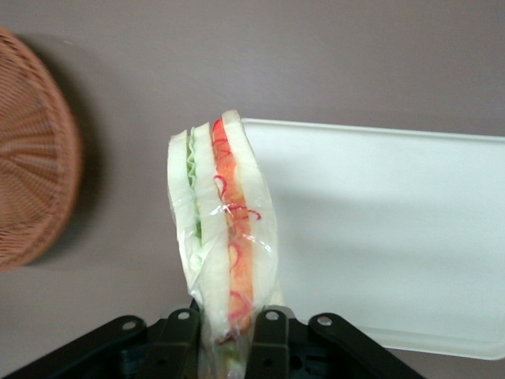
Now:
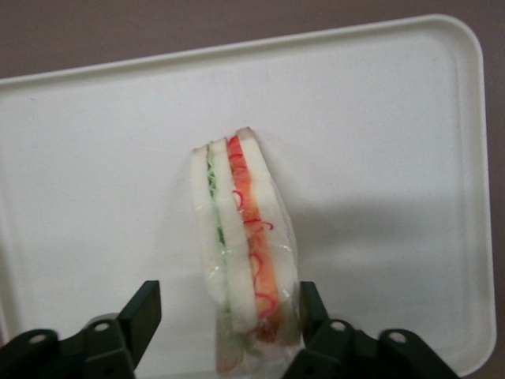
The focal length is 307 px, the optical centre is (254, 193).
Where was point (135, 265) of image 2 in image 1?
[305, 249]
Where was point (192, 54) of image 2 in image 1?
[382, 128]
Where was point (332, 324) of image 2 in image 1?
on the gripper
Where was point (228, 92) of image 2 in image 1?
[396, 156]
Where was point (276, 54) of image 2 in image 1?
[435, 139]
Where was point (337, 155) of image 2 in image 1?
[454, 210]
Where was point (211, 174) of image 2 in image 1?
moved
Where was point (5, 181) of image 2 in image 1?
hidden
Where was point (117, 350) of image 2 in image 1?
on the gripper
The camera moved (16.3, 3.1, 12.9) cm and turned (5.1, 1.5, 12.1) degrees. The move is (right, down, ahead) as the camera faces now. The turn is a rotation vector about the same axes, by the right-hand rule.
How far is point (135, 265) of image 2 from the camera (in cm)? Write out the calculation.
Same point in image 1: (305, 249)
Lens distortion: small
With the camera's turn undone = (305, 249) rotated by (-5.1, -1.5, -12.1) degrees = (311, 266)
Disparity in x = 311 - 135 = 176 px
Pixels from centre = 311 - 254 = 57 px
Depth = (focal length * move right - pixels from centre * move ahead) / disparity = (307 * 16.3 - 57 * 12.9) / 176 = (5004.1 - 735.3) / 176 = 4268.8 / 176 = 24.3 cm
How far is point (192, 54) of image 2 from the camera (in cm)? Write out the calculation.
Same point in image 1: (382, 128)
Lens distortion: small
With the camera's turn undone = (382, 128) rotated by (-5.1, -1.5, -12.1) degrees = (357, 133)
Disparity in x = 357 - 192 = 165 px
Pixels from centre = 357 - 254 = 103 px
Depth = (focal length * move right - pixels from centre * move ahead) / disparity = (307 * 16.3 - 103 * 12.9) / 165 = (5004.1 - 1328.7) / 165 = 3675.4 / 165 = 22.3 cm
